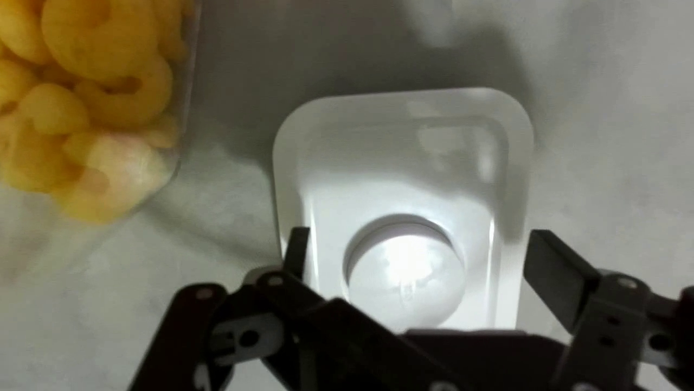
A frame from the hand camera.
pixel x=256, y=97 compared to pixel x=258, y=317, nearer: Pixel x=258, y=317
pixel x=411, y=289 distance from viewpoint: 16.6 cm
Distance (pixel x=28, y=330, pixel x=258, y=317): 19.5 cm
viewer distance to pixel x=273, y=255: 20.8 cm
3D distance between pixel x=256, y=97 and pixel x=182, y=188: 5.8 cm
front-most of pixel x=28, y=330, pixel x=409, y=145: Pixel x=409, y=145
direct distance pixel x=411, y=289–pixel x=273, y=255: 7.8 cm
